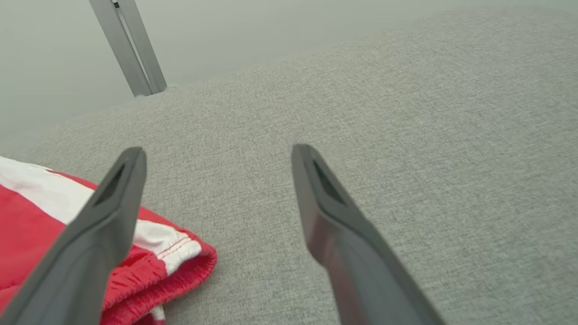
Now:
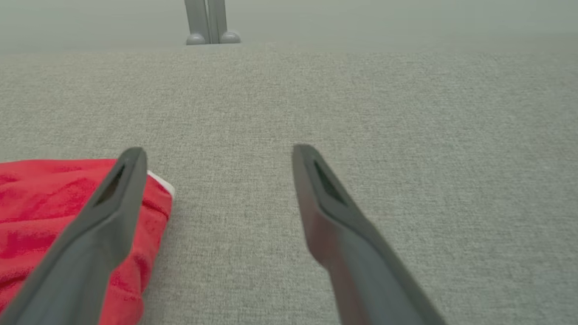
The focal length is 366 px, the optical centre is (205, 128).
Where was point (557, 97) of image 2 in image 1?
[425, 65]
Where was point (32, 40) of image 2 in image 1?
out of view
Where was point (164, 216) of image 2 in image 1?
hidden
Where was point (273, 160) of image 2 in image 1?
[187, 177]
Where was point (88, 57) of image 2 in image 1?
[28, 135]
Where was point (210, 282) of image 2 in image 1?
hidden
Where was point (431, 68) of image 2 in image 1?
[320, 69]
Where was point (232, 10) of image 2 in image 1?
[167, 67]
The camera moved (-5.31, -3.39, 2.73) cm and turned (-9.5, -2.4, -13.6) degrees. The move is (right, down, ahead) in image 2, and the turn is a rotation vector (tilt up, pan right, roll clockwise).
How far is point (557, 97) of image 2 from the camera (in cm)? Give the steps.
In image 1: (425, 65)
Lens distortion: too large to triangulate
Estimated depth: about 27.9 cm
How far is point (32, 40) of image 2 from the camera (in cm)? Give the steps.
In image 1: out of view, so can't triangulate
Estimated depth: about 78.2 cm
